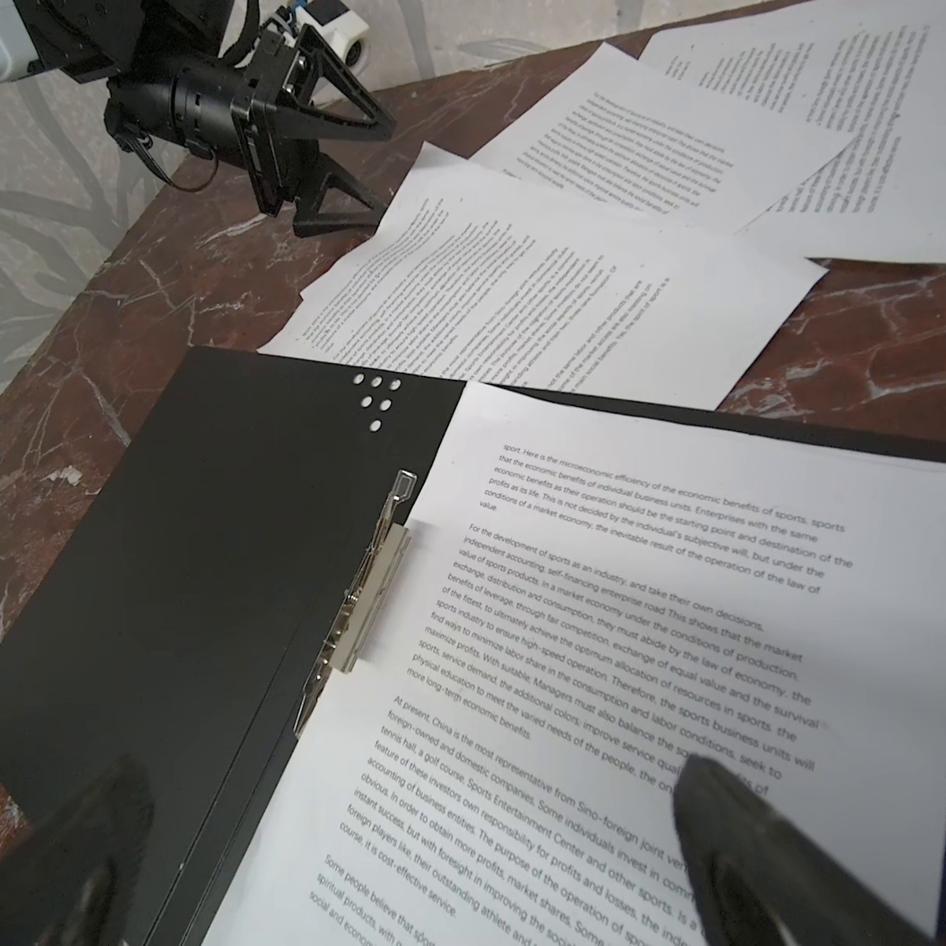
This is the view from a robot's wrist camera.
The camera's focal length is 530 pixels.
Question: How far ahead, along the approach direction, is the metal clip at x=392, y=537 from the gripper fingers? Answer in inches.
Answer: 6.3 in.

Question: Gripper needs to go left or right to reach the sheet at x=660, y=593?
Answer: Right.

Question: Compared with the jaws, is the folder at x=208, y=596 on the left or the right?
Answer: Left.

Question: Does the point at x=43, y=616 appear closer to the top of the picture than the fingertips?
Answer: Yep.

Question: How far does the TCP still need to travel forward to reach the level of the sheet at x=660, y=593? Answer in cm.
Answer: 11.4 cm.

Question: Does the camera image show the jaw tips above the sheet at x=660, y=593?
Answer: Nope.

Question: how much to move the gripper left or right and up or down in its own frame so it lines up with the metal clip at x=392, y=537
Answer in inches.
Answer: Left: 0.2 in; down: 2.1 in.

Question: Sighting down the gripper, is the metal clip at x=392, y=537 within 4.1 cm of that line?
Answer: Nope.

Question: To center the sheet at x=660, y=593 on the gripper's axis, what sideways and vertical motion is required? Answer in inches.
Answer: Right: 4.2 in; down: 2.0 in.

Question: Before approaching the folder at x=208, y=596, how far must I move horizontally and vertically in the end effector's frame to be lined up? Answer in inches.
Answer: Left: 4.6 in; down: 4.5 in.

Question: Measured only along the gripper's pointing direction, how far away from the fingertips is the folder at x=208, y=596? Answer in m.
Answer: 0.196 m.

